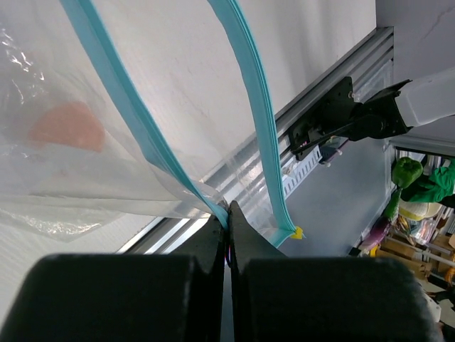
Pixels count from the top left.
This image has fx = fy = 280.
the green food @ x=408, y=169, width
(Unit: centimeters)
I'd estimate 8.9 centimeters.
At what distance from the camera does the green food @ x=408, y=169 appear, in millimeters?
About 834 millimeters from the camera.
